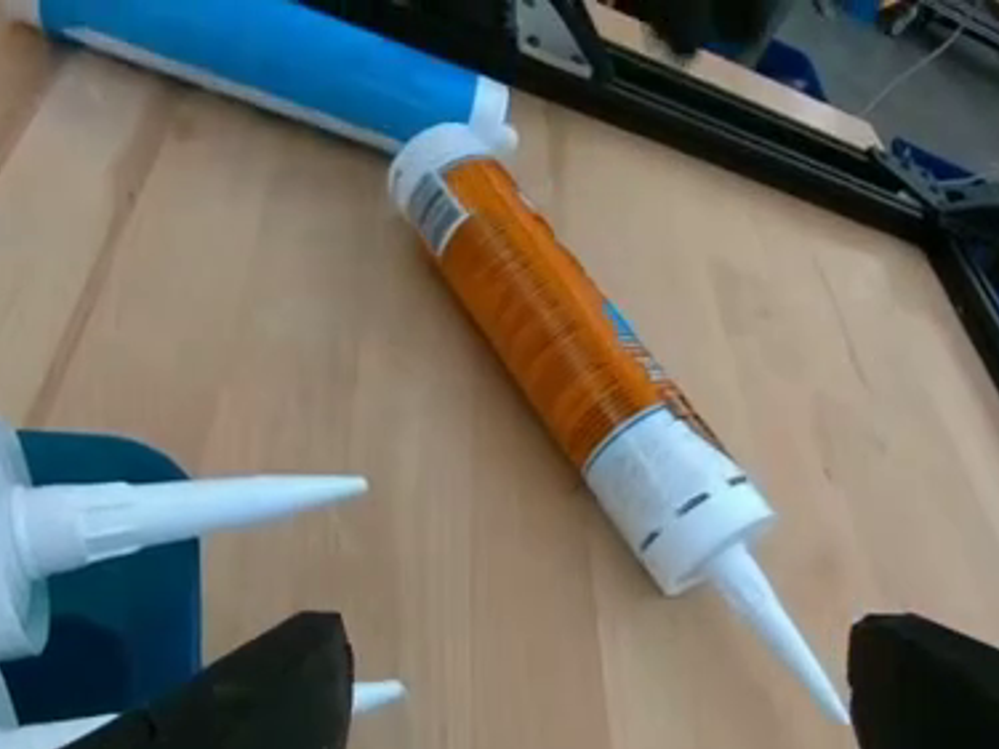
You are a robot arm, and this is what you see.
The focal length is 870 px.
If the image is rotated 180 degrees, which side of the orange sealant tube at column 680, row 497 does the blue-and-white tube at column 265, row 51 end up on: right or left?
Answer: Right
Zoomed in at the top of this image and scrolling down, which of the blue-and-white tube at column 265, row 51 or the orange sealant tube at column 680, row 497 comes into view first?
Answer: The blue-and-white tube
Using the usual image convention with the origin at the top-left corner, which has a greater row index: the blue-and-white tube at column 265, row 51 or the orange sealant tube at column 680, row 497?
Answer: The orange sealant tube
